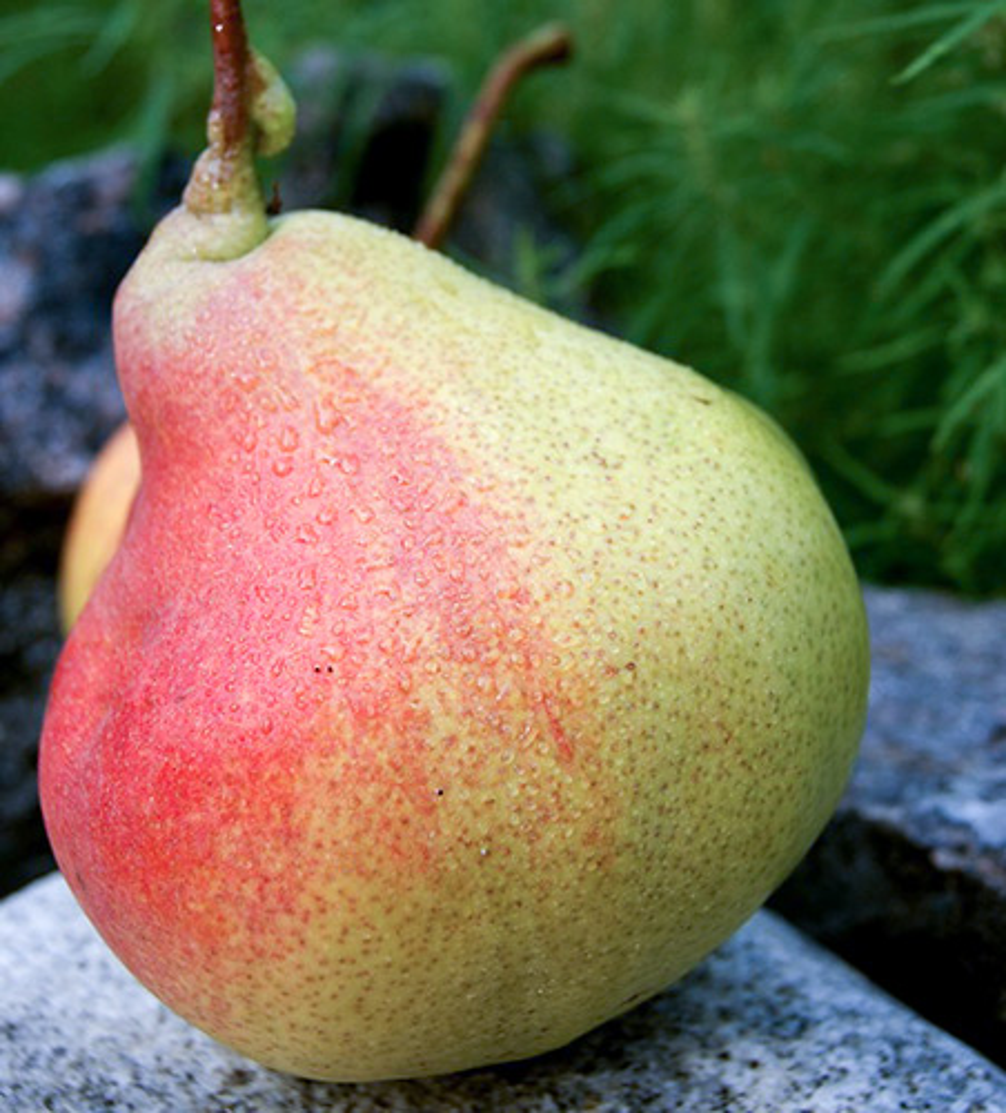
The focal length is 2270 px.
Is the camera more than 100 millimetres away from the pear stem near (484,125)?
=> yes
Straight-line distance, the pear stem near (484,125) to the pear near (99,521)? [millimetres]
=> My estimate is 71 millimetres.
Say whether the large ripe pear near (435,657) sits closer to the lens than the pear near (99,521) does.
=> yes
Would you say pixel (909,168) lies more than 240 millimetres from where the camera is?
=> yes
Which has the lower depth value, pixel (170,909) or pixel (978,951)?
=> Pixel (170,909), by the look of it.
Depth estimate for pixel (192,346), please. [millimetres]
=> Its depth is about 214 millimetres.
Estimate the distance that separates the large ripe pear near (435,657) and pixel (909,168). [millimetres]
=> It's about 158 millimetres.
